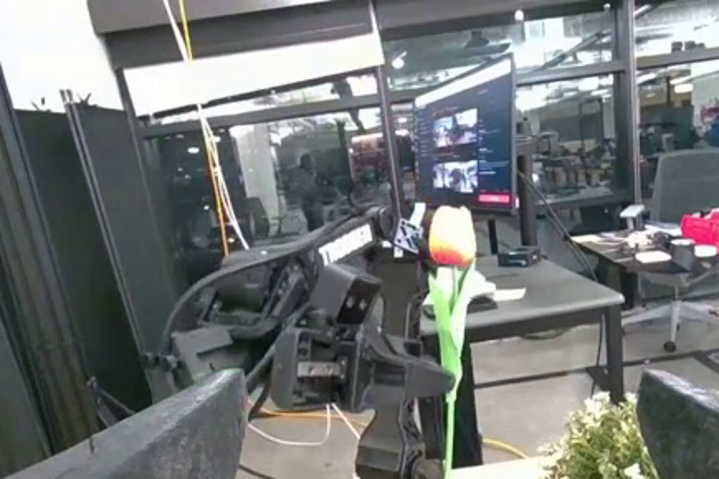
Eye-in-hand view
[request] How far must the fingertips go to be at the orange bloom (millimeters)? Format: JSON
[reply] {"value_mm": 295}
